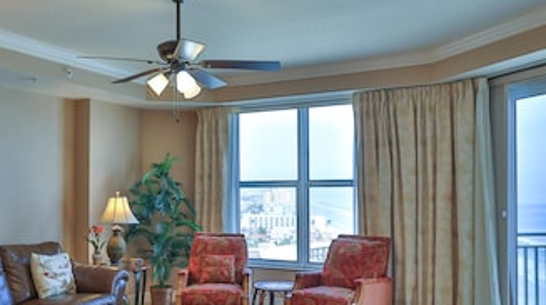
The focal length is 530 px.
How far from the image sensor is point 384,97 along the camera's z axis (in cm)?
565

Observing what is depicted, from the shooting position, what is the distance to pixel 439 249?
17.2ft

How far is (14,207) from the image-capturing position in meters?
4.87

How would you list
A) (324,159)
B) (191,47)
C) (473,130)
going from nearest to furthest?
(191,47), (473,130), (324,159)

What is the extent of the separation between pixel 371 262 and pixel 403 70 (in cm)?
189

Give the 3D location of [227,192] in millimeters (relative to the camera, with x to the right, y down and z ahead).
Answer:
(-560, 486, 6365)

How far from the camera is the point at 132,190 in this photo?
5.99 meters

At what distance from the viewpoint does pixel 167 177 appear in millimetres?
6045

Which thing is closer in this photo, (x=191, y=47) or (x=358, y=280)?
(x=191, y=47)

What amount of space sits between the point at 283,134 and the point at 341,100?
79 cm

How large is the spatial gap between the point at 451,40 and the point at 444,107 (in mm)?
662

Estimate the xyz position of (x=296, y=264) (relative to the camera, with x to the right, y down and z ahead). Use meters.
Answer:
(0.25, 1.31, 6.22)

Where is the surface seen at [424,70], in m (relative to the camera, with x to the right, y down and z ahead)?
(1.40, -0.76, 5.40)

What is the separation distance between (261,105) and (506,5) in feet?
9.62

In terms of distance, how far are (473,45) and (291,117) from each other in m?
2.14

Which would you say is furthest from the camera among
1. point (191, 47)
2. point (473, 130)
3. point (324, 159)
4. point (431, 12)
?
point (324, 159)

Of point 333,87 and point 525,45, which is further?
point 333,87

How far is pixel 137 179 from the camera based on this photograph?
20.8 ft

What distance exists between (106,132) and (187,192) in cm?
131

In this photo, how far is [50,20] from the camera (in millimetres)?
3879

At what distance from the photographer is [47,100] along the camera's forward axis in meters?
5.32

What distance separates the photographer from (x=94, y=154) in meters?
5.64

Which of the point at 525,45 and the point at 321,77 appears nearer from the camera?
the point at 525,45
